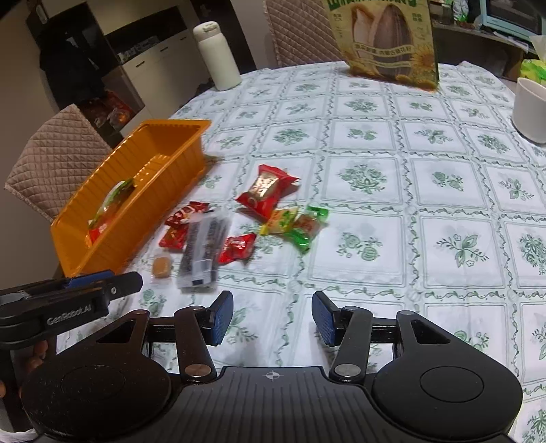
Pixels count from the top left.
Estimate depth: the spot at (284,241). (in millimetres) 246 millimetres
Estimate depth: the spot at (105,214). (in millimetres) 351 millimetres
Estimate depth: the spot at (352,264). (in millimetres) 212 millimetres
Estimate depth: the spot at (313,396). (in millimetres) 49 millimetres
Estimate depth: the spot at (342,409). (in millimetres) 44 millimetres
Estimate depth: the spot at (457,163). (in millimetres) 236 millimetres
